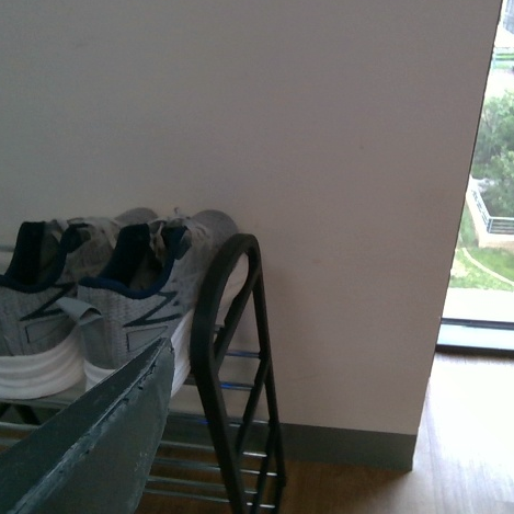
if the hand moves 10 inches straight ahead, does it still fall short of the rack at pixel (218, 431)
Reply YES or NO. NO
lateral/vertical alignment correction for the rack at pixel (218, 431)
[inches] Left: 3.9 inches, down: 10.1 inches
